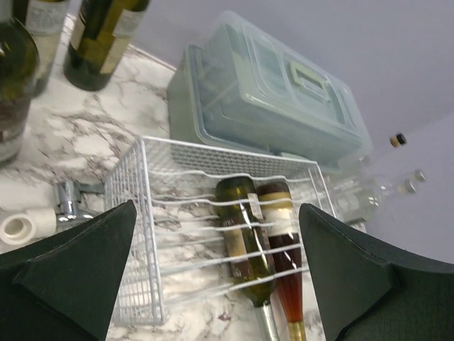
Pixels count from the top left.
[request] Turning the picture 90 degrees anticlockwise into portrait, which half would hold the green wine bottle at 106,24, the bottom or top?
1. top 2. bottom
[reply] 2
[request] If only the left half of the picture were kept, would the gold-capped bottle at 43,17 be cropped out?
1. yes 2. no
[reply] 2
